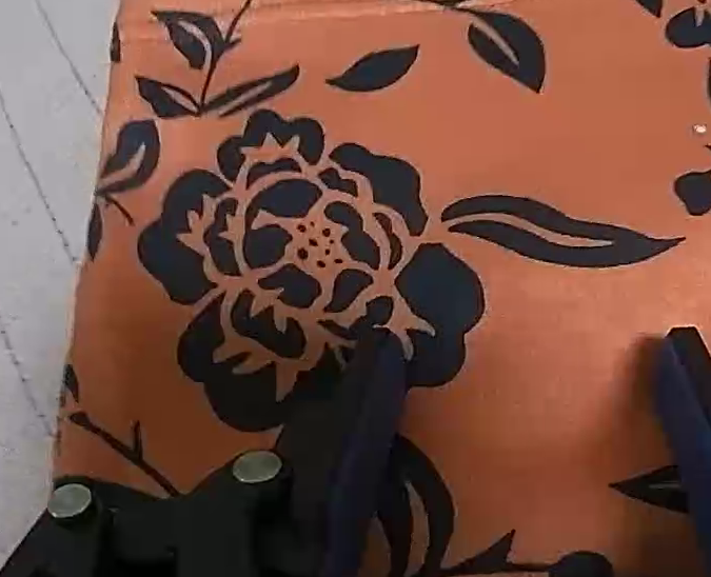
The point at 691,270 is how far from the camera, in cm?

12 cm

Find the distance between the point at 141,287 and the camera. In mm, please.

150 mm

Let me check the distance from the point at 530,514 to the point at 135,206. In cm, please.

12 cm

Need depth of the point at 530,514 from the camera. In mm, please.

111 mm

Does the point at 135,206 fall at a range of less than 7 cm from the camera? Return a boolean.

False

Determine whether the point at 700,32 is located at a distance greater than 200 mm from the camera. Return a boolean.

False

